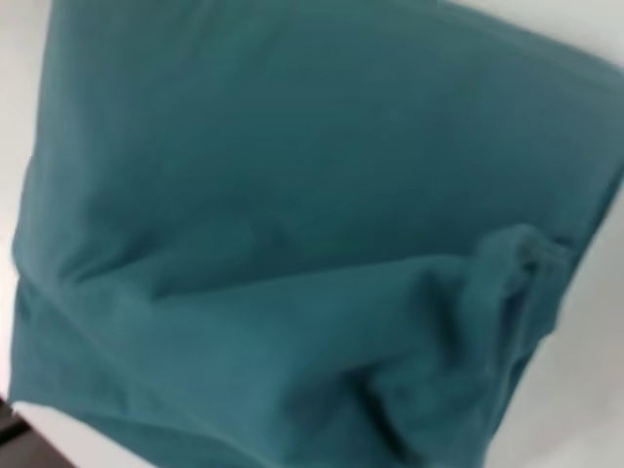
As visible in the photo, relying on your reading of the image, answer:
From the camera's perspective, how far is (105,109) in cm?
23.7

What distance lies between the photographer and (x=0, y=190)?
1.046ft

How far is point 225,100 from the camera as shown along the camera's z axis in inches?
9.37

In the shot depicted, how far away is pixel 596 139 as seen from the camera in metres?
0.237

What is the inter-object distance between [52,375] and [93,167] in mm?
124

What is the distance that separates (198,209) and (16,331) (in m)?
0.141

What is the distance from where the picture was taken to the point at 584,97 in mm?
237

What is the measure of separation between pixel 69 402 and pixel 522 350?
0.713 feet

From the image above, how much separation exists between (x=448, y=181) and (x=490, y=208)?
0.065 feet

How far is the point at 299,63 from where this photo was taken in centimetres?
24.0

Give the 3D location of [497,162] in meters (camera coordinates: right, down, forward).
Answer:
(0.072, -0.029, 0.238)

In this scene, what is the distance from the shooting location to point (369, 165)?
9.35 inches

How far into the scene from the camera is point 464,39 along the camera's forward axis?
24.1 cm

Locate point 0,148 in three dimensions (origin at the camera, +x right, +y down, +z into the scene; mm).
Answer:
(-169, -46, 317)

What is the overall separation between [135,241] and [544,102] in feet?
0.563

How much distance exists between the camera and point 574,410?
0.253 metres

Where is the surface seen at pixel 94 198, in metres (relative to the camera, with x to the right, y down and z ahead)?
(-0.088, -0.015, 0.234)

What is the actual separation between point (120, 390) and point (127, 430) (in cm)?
3.0
